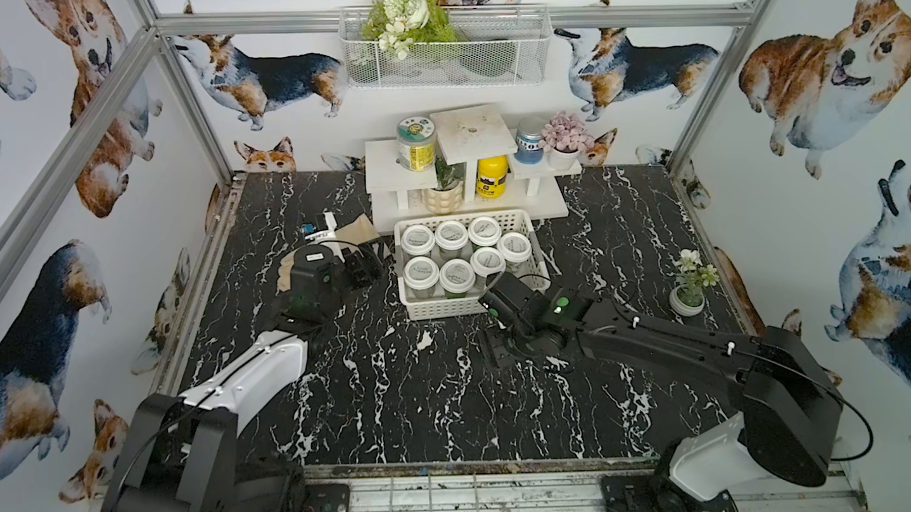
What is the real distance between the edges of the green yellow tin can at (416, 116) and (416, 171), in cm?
11.6
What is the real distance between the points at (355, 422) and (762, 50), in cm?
107.5
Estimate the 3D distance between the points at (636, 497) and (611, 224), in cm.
57.3
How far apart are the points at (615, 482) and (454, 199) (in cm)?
62.6
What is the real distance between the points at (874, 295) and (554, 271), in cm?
51.9
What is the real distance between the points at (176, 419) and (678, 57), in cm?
112.8
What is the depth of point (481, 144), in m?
0.98
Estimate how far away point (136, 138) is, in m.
0.89
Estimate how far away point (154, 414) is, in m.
0.44
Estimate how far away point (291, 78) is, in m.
1.06
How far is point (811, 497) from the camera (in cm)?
77.5
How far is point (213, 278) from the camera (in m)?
1.04
